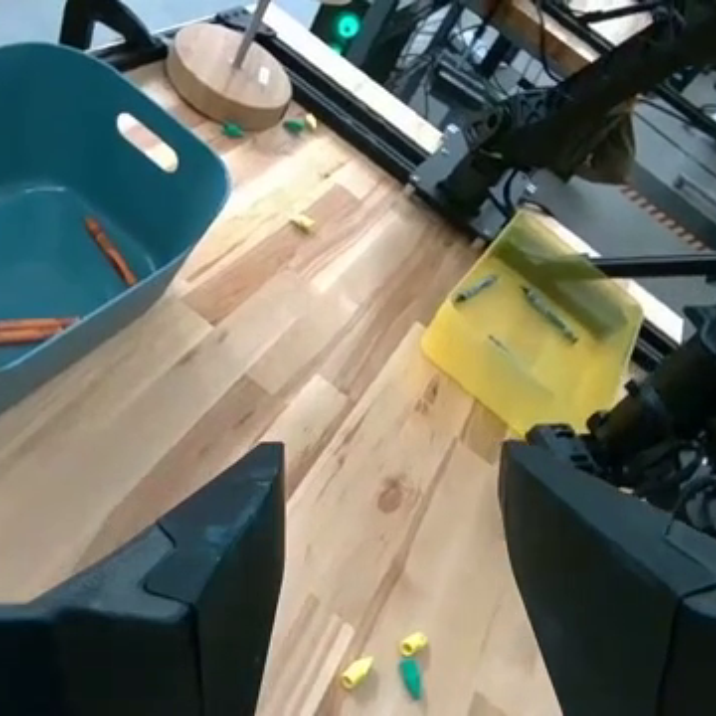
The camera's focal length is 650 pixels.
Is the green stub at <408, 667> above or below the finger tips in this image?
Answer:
below
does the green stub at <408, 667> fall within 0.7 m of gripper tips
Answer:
yes
